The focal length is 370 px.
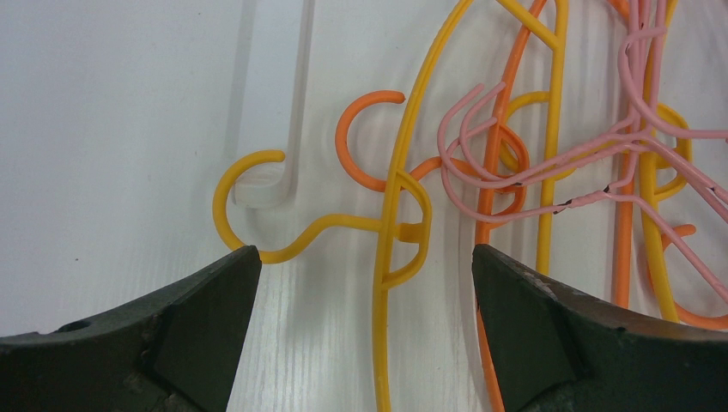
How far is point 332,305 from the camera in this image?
0.22 m

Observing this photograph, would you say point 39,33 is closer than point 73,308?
No

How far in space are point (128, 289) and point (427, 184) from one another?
0.621ft

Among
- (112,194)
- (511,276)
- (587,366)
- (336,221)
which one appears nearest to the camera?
(587,366)

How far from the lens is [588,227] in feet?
0.74

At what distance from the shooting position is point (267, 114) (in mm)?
216

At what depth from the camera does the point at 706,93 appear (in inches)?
9.48

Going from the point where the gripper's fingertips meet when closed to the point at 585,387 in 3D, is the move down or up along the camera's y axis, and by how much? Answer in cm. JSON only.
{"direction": "down", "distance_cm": 1.8}

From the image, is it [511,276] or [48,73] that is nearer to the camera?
[511,276]

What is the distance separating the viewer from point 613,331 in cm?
6.7

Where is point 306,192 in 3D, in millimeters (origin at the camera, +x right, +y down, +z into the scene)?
(-39, -9, 228)

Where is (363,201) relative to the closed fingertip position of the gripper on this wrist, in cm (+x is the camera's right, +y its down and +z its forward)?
(-0.2, -2.2, 7.8)

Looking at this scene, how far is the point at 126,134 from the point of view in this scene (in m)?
0.23

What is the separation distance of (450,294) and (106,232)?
0.690 ft

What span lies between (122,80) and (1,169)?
90 millimetres

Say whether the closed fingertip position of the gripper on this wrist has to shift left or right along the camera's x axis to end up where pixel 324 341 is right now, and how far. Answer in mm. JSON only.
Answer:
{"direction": "left", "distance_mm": 24}

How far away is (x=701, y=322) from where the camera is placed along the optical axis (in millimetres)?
210

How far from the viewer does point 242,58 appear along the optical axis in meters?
0.24

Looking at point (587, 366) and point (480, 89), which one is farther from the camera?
point (480, 89)

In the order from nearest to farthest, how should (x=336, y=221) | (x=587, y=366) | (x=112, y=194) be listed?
(x=587, y=366)
(x=336, y=221)
(x=112, y=194)

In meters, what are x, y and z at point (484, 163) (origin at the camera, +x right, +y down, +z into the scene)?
(0.068, -0.026, 0.220)

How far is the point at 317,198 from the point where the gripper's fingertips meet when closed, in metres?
0.09

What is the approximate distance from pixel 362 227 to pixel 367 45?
0.412 ft

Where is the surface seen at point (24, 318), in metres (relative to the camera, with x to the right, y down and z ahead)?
(-0.200, 0.064, 0.213)

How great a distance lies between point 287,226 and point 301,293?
41 mm

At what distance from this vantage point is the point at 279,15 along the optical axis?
0.23m

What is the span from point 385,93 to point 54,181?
0.21 m
